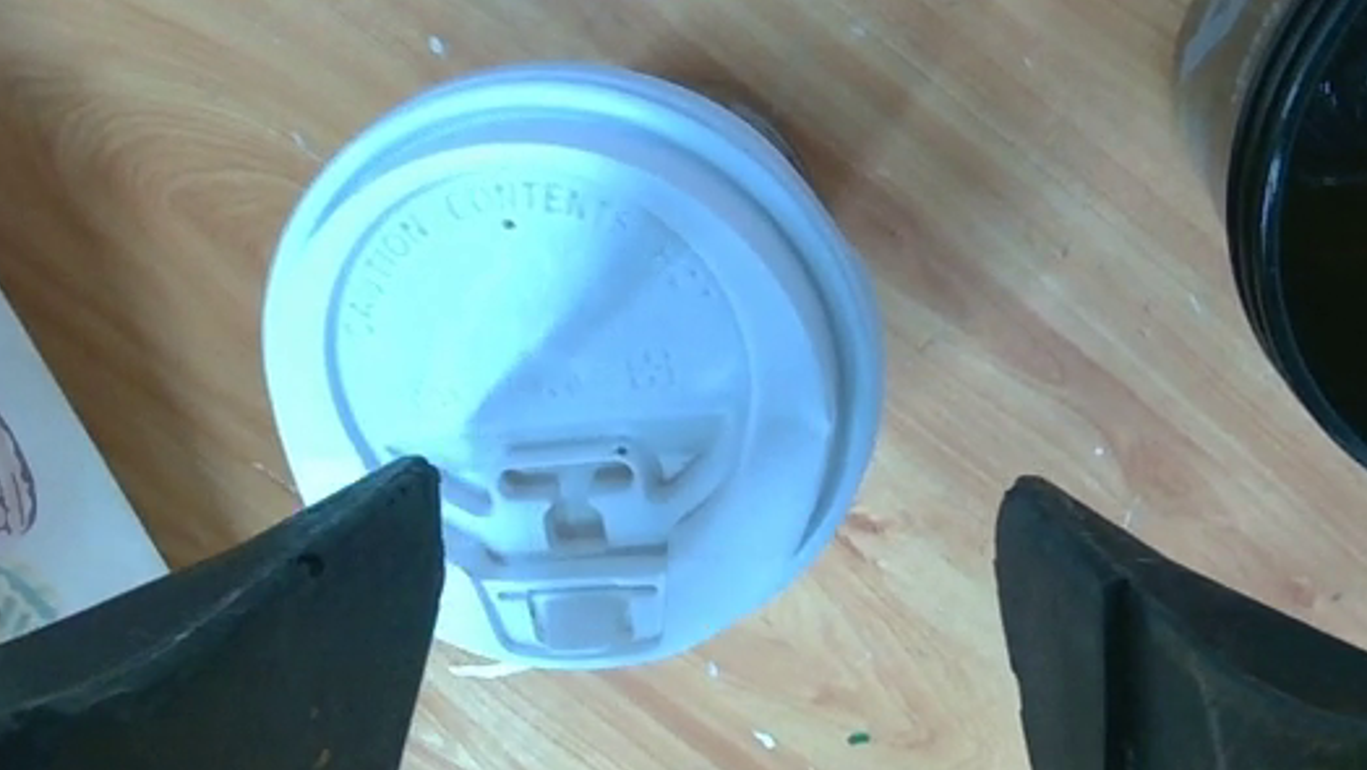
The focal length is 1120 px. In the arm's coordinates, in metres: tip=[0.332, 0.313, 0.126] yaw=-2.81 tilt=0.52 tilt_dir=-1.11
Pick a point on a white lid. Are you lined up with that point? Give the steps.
White lid: at (575, 319)
Where the gripper would land: (720, 472)
Gap right in the image ≈ -0.019 m
Gap up in the image ≈ 0.021 m
Image right, in the arm's axes = (cos(yaw), sin(yaw)) = (cos(-2.81), sin(-2.81)) = (-0.946, -0.326)
Image up, in the arm's axes = (-sin(yaw), cos(yaw)) = (0.326, -0.946)
Move = gap right · image right + gap up · image up = -0.019 · (-0.946, -0.326) + 0.021 · (0.326, -0.946) = (0.025, -0.014) m
New position = tip + move = (0.332, 0.313) + (0.025, -0.014) = (0.357, 0.299) m
Distance to move = √(0.025² + (-0.014)²) = 0.029 m
Lined up (within 0.02 m)? 0.029 ≥ 0.02, so no
